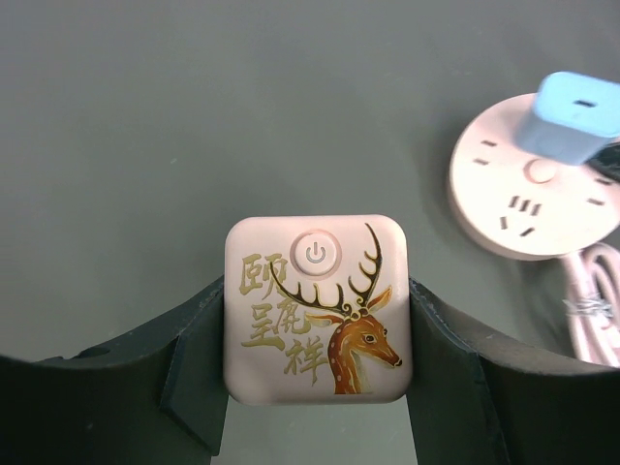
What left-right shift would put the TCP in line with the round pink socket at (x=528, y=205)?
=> right: 12.2 cm
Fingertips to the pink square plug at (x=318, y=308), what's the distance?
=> 4.2 cm
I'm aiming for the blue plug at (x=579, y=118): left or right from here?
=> right
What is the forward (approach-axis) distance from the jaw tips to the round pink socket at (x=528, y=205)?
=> 7.2 cm
